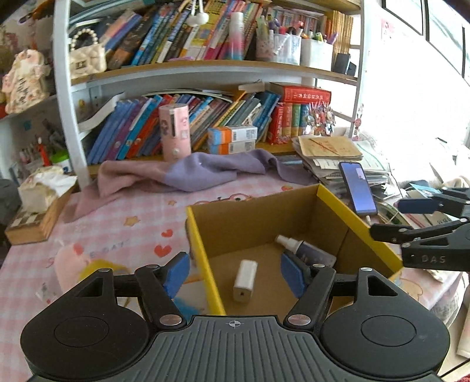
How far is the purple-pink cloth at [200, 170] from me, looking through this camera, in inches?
Roughly 21.8 inches
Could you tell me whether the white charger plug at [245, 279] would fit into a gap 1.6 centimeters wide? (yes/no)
No
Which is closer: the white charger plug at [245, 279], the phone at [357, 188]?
The white charger plug
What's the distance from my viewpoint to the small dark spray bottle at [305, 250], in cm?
Roughly 36.7 centimeters
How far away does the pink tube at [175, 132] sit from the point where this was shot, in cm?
Roughly 56.0 centimeters
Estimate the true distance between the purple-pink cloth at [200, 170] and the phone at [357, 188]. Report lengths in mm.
Roughly 413 millimeters
